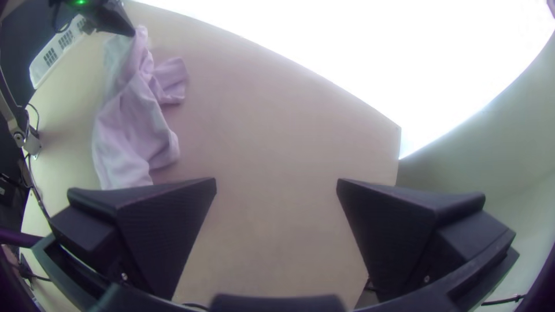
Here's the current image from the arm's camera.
Prompt: How far back from the lens is pixel (306, 19)?
Response: Around 63.5 centimetres

Prompt: camera to pixel (187, 62) distance pls
Response: Around 46.9 centimetres

Prompt: distance camera pixel (358, 278)
Response: Around 31.6 centimetres

